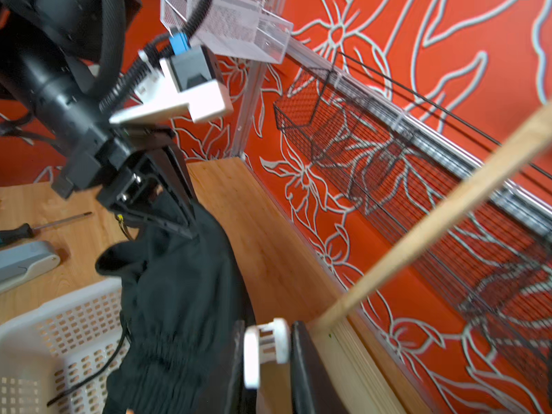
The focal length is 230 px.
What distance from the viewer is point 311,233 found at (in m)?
0.717

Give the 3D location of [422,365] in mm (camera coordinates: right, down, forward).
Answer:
(328, 332, 538)

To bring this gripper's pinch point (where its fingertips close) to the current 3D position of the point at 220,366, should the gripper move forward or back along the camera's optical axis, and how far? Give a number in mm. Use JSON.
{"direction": "back", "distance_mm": 27}

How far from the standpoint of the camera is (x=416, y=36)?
0.410 metres

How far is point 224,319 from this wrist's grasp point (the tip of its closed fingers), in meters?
0.103

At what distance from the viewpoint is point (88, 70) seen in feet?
0.600

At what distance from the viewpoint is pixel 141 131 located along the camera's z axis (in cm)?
18.9

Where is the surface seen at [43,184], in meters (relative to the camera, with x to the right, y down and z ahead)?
(-0.554, -0.051, 0.532)

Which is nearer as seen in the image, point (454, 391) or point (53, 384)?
point (53, 384)

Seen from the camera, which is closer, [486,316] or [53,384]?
[53,384]

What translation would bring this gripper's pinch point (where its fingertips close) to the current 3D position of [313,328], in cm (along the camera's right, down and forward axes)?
(6.3, 13.8, 29.2)

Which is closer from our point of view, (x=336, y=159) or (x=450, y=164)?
(x=450, y=164)

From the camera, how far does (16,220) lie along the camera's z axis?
459 mm

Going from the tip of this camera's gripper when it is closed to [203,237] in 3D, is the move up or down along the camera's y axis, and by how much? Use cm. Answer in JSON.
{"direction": "up", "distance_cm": 2.3}

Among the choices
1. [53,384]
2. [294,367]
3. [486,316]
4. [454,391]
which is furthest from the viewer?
[454,391]

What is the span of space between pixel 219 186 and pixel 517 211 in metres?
0.661

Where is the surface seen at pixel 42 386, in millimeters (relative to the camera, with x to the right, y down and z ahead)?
(-327, 234, 317)

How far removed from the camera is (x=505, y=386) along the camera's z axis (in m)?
0.430

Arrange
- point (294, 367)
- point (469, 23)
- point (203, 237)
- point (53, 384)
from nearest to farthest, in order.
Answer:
point (294, 367), point (203, 237), point (53, 384), point (469, 23)

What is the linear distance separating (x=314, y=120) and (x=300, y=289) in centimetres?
41.0

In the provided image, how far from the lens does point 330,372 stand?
0.474 meters

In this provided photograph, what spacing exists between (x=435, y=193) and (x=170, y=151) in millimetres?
461

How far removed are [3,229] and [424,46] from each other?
85.2 cm

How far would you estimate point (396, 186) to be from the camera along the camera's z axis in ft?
1.626

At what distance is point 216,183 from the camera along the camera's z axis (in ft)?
2.430

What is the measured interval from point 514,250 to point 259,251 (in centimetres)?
48.7

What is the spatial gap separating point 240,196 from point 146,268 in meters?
0.524
